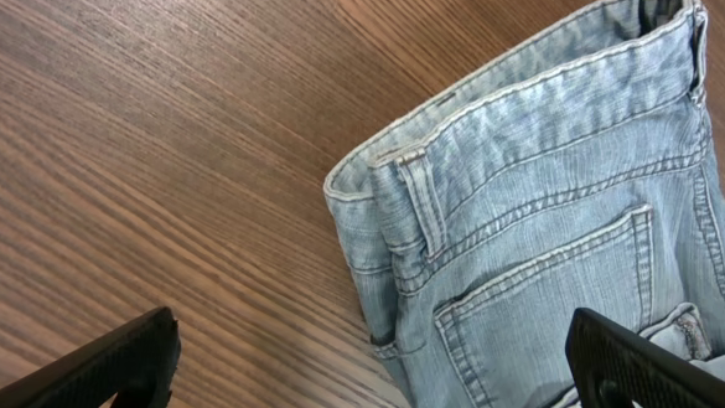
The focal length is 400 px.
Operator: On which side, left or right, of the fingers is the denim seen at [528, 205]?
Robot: Pretty sure it's right.
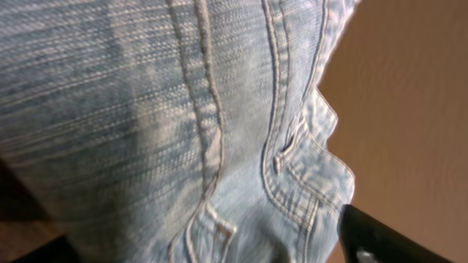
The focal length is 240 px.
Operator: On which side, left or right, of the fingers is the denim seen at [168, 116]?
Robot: Pretty sure it's left.
